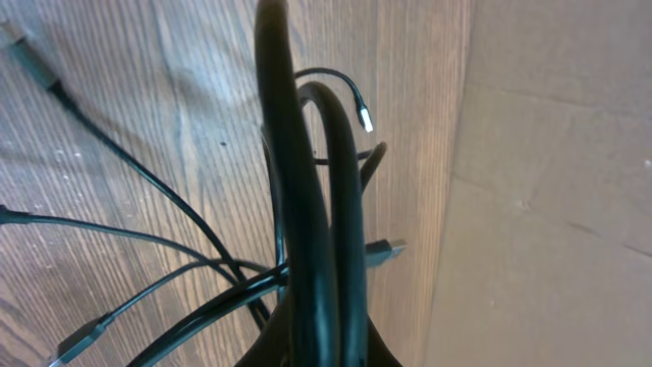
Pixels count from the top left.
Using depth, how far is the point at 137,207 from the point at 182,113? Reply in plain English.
The point at 137,207 and the point at 182,113 are 9 centimetres apart.
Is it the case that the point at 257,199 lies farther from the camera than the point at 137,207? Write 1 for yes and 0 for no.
1
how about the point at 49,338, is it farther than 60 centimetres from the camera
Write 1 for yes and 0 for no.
0
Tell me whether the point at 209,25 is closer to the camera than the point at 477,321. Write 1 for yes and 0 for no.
1
